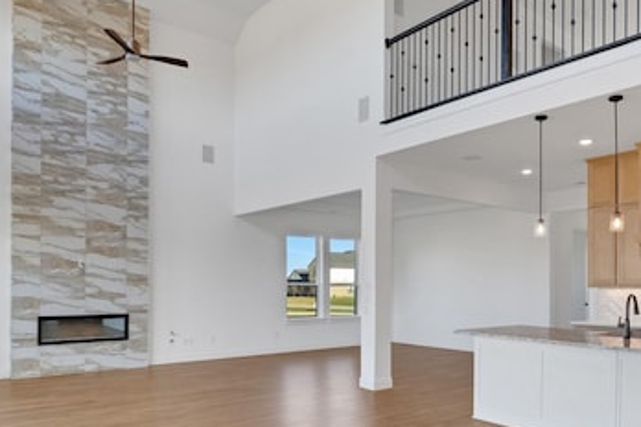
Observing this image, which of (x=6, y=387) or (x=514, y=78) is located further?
(x=6, y=387)

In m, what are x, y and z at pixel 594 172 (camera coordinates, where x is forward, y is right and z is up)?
(6.56, 3.38, 0.50)

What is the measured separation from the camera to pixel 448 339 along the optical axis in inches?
412

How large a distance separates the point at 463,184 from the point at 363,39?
7.47 feet

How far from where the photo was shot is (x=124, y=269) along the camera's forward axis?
8757 millimetres

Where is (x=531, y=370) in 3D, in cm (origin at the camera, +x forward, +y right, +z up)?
(455, 187, -139)

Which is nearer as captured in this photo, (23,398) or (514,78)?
(514,78)

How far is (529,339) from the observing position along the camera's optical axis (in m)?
4.52

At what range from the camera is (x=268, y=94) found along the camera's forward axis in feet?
30.1

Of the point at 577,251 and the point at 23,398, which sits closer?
the point at 23,398

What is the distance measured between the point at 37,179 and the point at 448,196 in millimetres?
5736

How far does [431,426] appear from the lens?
4.74m

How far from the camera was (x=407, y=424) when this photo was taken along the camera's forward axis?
4805 mm

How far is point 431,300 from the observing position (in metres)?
11.0

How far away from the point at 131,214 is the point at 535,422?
6.78 metres

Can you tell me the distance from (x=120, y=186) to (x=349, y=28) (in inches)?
167

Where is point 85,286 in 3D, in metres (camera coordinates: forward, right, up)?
(8.41, -3.39, -1.11)

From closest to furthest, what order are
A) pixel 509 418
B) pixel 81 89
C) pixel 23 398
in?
pixel 509 418, pixel 23 398, pixel 81 89

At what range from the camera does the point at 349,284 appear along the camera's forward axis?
1133 centimetres

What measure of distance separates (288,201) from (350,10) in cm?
275

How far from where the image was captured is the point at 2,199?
807 cm

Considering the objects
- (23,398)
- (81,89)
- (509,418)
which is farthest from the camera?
(81,89)

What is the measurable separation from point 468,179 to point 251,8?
15.1 feet
